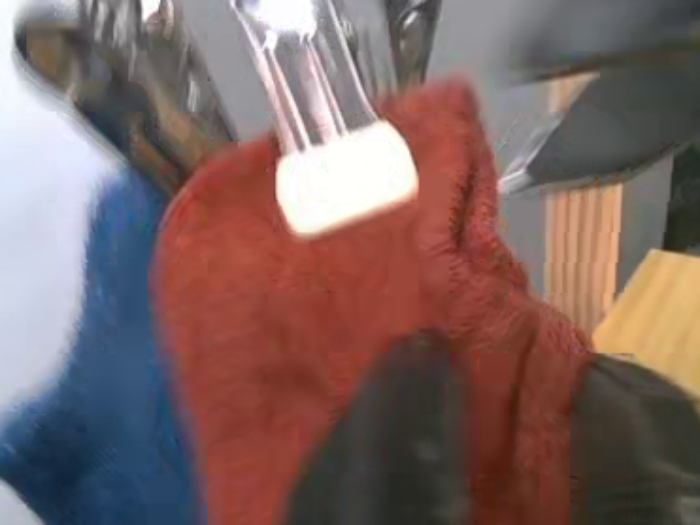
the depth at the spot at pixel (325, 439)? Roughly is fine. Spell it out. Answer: Eighty-two millimetres.
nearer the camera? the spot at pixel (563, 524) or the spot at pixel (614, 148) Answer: The spot at pixel (563, 524).
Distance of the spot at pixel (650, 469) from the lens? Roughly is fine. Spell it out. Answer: Seventy-one millimetres.
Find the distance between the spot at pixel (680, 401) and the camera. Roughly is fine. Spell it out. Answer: Eighty millimetres.
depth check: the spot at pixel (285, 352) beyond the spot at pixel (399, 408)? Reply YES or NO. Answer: YES.
